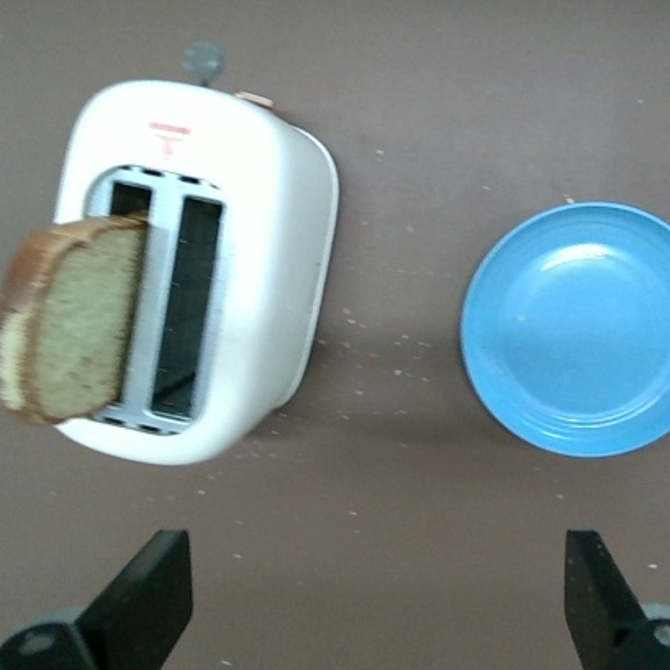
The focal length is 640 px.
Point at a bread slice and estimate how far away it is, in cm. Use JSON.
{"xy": [71, 289], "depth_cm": 30.4}
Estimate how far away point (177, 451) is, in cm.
36.5
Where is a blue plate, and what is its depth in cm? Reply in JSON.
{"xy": [595, 312], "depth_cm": 49.9}
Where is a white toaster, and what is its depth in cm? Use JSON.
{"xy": [235, 185], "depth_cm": 34.8}
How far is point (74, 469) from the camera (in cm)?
54.0
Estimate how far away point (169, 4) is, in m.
0.494
